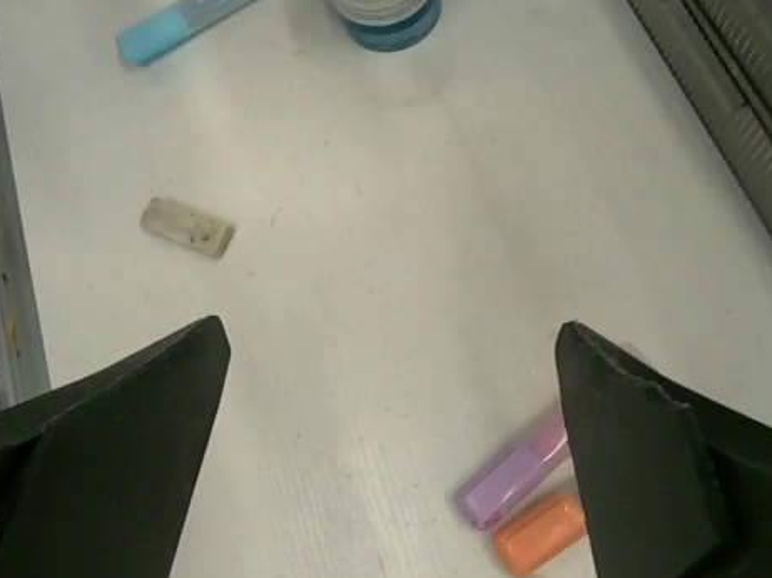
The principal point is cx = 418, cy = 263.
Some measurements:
Query: camera frame is x right, y down, z forward. where is the small eraser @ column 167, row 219, in m?
Result: (-0.147, -0.026, 0.385)
